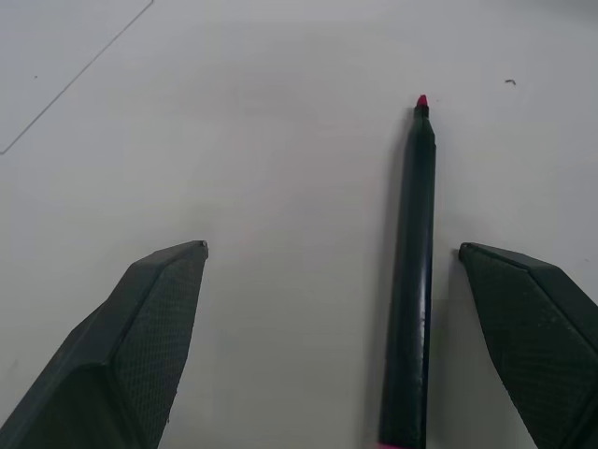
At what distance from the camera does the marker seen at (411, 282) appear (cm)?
9.6 cm
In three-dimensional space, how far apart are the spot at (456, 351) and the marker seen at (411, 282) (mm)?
21 mm
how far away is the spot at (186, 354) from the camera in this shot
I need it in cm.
8.2 cm
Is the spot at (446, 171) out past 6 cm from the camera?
yes
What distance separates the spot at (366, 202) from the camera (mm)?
119 mm
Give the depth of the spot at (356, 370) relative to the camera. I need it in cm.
9.5 cm
